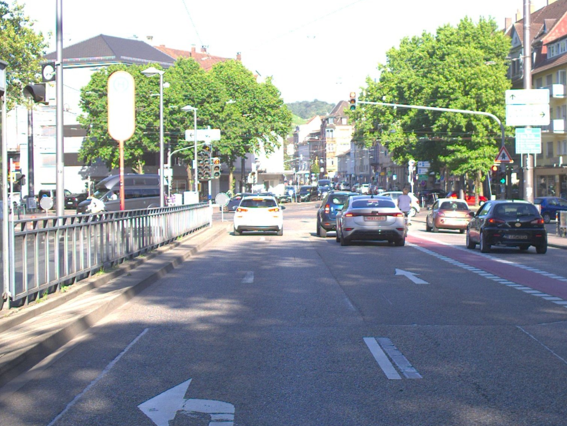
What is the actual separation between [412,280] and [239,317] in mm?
8175

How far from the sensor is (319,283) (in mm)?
22505

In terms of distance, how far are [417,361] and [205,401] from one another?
2952 millimetres

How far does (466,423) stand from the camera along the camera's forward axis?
8.66 meters

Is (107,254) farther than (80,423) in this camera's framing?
Yes

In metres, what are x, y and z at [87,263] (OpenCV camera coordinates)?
(-2.81, 0.72, 18.46)

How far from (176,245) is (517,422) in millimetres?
24678

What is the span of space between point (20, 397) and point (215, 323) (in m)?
5.75

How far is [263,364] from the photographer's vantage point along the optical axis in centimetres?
1175

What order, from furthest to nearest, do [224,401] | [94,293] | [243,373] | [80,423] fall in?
[94,293] > [243,373] > [224,401] > [80,423]

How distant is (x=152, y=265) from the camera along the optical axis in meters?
25.4

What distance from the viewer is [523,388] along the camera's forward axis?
10.3 m

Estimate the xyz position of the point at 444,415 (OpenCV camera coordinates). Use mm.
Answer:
(1134, 1411, 9057)

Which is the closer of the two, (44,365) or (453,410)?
(453,410)

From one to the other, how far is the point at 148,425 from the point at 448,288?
13.5m

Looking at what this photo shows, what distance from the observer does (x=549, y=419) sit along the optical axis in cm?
901

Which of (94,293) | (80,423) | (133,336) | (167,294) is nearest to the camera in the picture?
(80,423)

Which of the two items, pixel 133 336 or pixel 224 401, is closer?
pixel 224 401

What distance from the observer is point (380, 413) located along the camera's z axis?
9085mm

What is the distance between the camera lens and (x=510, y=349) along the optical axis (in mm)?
12876

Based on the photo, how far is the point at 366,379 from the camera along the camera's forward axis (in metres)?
10.7

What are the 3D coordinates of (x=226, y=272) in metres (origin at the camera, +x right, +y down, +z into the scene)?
(-1.14, 1.17, 25.52)

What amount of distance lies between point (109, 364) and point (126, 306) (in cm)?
560
